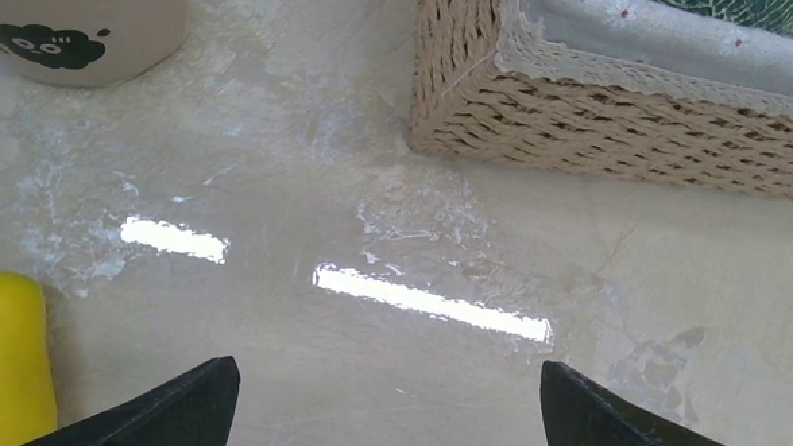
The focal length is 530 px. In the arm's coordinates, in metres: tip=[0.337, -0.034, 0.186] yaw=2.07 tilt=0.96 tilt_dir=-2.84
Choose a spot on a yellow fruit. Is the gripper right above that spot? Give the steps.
Yellow fruit: pixel (16, 406)
Spot straight below the gripper: (320, 352)
Error right in the image ≈ -0.139 m
Error up in the image ≈ -0.022 m
Image right, in the arm's axes = (cos(yaw), sin(yaw)) = (cos(2.07), sin(2.07)) = (-0.479, 0.878)
Image up, in the arm's axes = (-sin(yaw), cos(yaw)) = (-0.878, -0.479)
Move = error right × image right + error up × image up = -0.139 × (-0.479, 0.878) + (-0.022) × (-0.878, -0.479) = (0.086, -0.112) m
Target = tip + move = (0.337, -0.034) + (0.086, -0.112) = (0.423, -0.146) m
Length of the move = √(0.086² + (-0.112)²) = 0.141 m
Lined up (within 0.02 m)? 0.141 ≥ 0.02, so no
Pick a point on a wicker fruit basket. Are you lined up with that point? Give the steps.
Wicker fruit basket: pixel (483, 109)
Spot straight below the gripper: (320, 352)
Error right in the image ≈ 0.070 m
Error up in the image ≈ 0.125 m
Image right, in the arm's axes = (cos(yaw), sin(yaw)) = (cos(2.07), sin(2.07)) = (-0.479, 0.878)
Image up, in the arm's axes = (-sin(yaw), cos(yaw)) = (-0.878, -0.479)
Move = error right × image right + error up × image up = 0.070 × (-0.479, 0.878) + 0.125 × (-0.878, -0.479) = (-0.143, 0.002) m
Target = tip + move = (0.337, -0.034) + (-0.143, 0.002) = (0.194, -0.032) m
Length of the move = √((-0.143)² + 0.002²) = 0.143 m
Lined up (within 0.02 m)? 0.143 ≥ 0.02, so no
